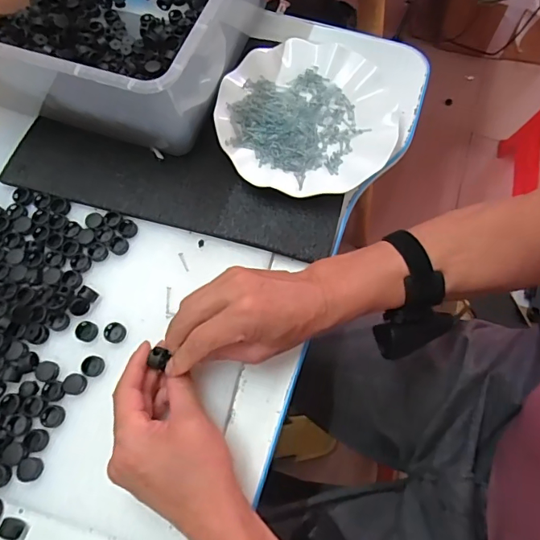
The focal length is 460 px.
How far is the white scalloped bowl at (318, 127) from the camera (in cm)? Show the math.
Endpoints: (213, 117), (400, 117)
Actual span ≈ 19.5 cm
Span in pixels = 400 - 213 = 187 px
Depth = focal length * actual span / span in pixels = 460 * 19.5 / 187 = 48.0 cm
